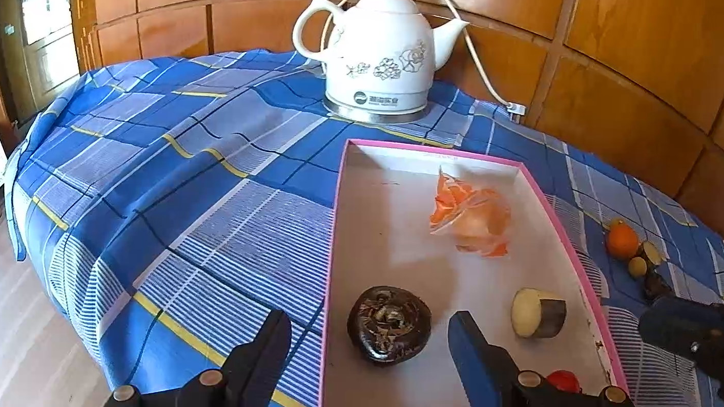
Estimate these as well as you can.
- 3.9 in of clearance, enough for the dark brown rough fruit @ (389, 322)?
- Yes.
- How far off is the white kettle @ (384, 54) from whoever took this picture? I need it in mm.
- 331 mm.
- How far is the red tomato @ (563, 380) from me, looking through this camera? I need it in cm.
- 14.5 cm.
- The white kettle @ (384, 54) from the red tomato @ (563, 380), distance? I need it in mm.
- 365 mm.
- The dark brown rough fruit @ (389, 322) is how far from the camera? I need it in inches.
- 6.4 in.
